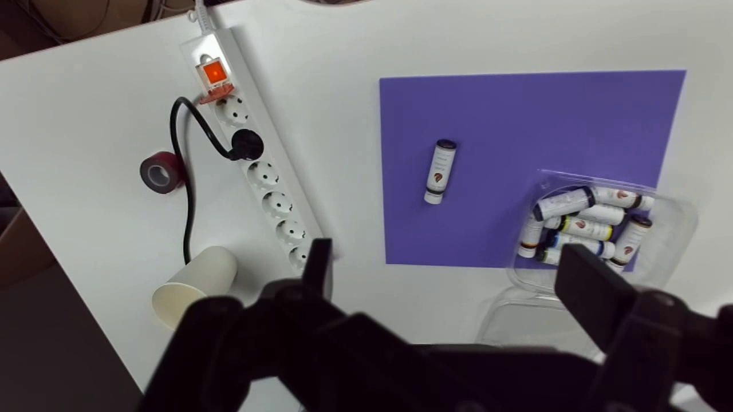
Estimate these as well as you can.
the point at 354,152 observed depth = 52.9 centimeters
depth at the point at 28,288 = 126.9 centimeters
lens-to-point at 592,28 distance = 43.7 centimeters
